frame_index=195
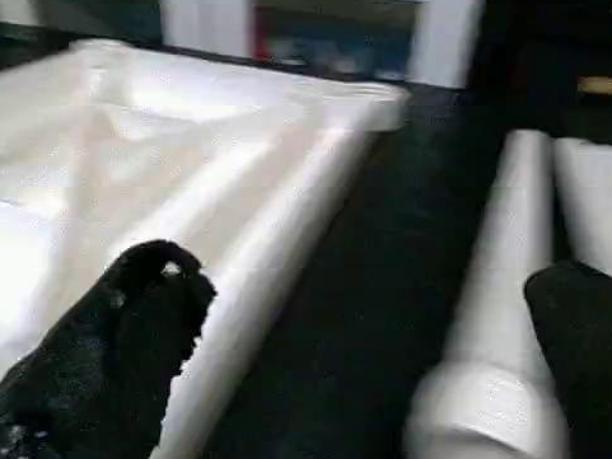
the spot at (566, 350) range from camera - 8.1 cm
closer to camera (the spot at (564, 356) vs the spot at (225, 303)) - the spot at (564, 356)
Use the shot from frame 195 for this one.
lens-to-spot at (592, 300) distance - 7.7 cm
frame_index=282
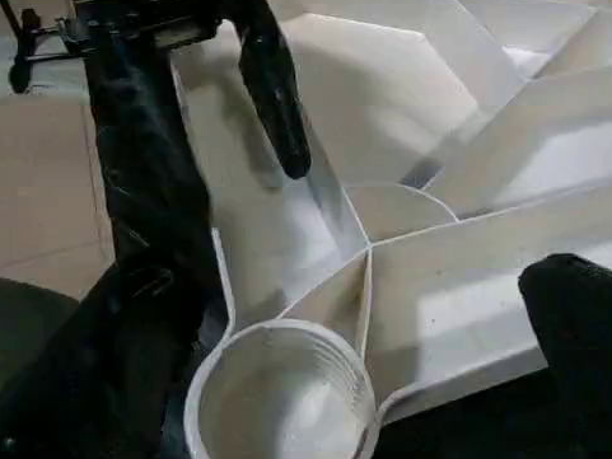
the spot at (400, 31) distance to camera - 30.7 cm
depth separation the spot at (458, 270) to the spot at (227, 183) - 4.7 cm
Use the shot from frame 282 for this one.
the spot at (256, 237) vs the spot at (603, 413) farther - the spot at (256, 237)
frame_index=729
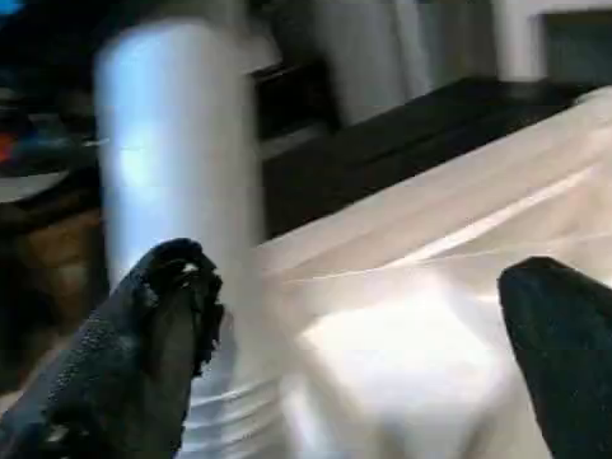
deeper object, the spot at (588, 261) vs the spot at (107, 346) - the spot at (588, 261)
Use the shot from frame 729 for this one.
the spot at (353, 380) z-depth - 27.4 cm
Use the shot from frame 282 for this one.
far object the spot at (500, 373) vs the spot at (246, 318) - the spot at (246, 318)
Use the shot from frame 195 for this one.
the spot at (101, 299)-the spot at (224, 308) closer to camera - the spot at (101, 299)
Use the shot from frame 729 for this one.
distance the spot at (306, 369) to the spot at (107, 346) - 23.5 cm
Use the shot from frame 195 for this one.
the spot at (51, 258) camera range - 31.2 cm
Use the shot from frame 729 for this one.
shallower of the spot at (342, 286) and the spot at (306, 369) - the spot at (306, 369)
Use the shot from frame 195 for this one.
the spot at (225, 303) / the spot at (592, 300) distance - 22.9 cm
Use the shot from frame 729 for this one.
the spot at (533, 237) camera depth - 38.2 cm
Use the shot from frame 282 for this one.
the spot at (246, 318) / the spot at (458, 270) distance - 8.4 cm
